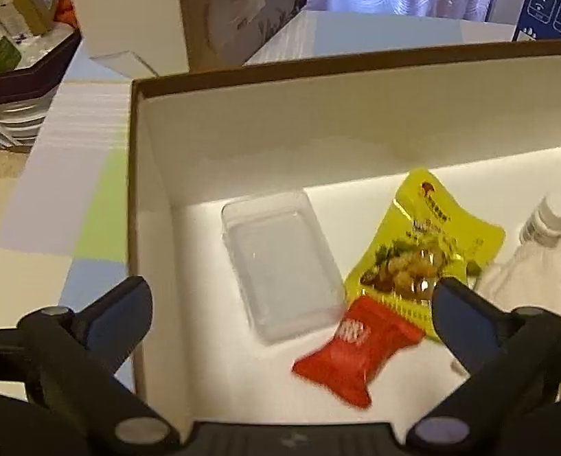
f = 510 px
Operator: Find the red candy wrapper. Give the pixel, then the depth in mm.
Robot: <355, 349>, 274 mm
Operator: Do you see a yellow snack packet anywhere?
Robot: Yep
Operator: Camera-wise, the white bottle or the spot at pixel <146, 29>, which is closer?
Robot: The white bottle
